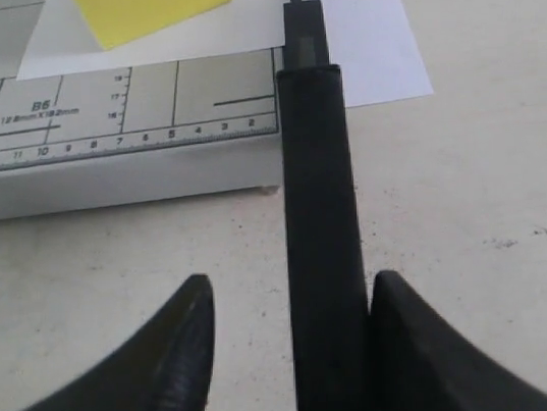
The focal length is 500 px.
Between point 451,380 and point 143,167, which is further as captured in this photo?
point 143,167

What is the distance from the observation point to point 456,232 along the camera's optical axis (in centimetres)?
18.4

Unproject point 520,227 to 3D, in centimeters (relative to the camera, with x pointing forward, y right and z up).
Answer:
(18.0, 8.9, -0.8)

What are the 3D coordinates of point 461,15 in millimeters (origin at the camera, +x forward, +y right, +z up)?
(236, 91, 91)

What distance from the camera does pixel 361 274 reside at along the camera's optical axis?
0.375 feet

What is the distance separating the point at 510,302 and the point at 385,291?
0.280ft

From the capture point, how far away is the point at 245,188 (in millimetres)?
201

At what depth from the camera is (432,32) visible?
0.234m

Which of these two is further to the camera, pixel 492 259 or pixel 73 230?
pixel 73 230

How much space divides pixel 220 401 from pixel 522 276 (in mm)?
110

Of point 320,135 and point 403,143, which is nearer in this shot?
point 320,135

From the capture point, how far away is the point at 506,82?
21.2 cm

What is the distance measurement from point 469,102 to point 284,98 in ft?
0.353

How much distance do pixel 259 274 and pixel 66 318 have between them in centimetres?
7.5

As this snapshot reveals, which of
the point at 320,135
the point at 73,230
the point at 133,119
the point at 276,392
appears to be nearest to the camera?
the point at 320,135

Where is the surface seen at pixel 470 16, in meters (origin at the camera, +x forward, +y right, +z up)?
(0.234, 0.094, 0.090)

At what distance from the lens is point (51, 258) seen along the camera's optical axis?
0.211 m

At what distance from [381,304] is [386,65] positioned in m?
0.155

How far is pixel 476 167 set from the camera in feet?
0.639

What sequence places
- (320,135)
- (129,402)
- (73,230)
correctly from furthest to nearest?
(73,230) → (320,135) → (129,402)

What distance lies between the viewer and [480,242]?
0.180 m

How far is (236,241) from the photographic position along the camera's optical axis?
0.653 feet

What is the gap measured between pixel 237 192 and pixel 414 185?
72 mm
